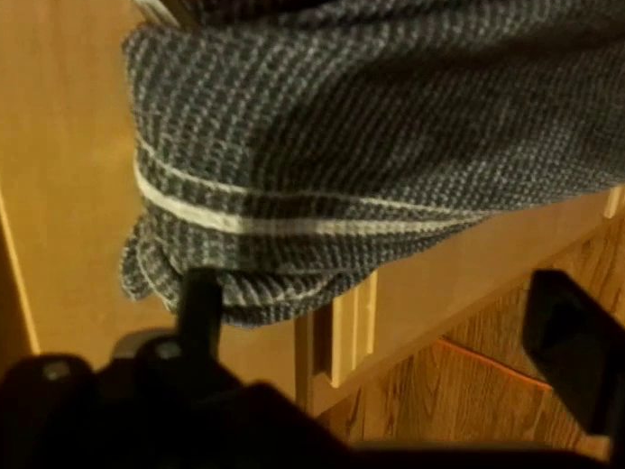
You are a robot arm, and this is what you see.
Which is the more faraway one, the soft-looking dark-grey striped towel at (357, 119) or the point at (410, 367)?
The farther one is the point at (410, 367).
